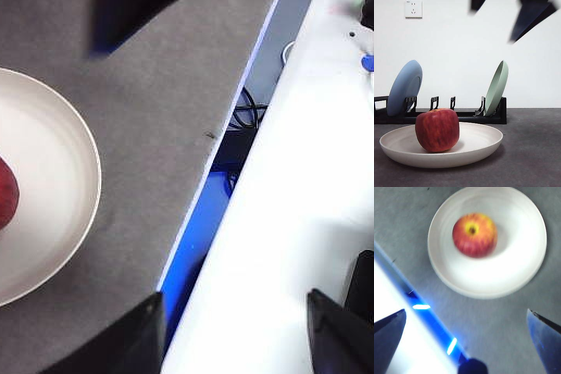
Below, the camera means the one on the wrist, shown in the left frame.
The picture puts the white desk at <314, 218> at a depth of 43.8 centimeters.
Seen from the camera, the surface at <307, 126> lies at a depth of 47.1 centimeters.
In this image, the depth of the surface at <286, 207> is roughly 44.0 centimeters.
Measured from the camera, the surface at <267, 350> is 39.4 centimeters away.
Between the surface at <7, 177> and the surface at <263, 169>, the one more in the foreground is the surface at <7, 177>.
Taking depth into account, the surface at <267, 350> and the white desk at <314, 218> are 12.4 centimeters apart.
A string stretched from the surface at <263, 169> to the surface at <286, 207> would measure 4.1 centimeters.
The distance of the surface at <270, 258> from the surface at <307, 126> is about 13.8 centimeters.
